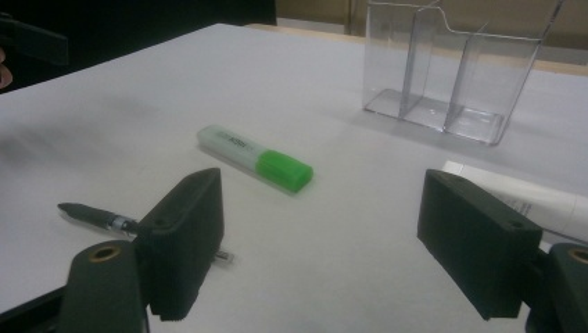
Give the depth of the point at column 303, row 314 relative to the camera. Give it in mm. That's 155 mm.
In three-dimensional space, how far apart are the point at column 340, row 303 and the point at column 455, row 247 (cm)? Straight line: 9.4 cm.
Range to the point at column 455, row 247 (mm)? Estimated at 81 mm.
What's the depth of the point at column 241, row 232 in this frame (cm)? Close to 20.0 cm.
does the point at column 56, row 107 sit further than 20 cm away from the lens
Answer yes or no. yes
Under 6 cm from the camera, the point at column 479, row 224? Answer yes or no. no
